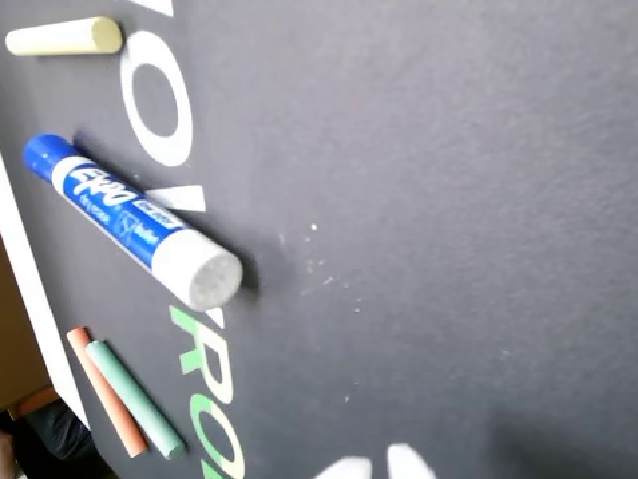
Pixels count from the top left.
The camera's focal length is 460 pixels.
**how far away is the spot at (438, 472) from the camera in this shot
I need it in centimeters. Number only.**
10.8

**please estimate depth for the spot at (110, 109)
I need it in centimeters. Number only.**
16.9

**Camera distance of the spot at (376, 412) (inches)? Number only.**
4.6

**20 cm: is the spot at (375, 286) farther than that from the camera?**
nope

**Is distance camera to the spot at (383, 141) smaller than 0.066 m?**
nope

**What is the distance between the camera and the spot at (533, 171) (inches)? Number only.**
2.8

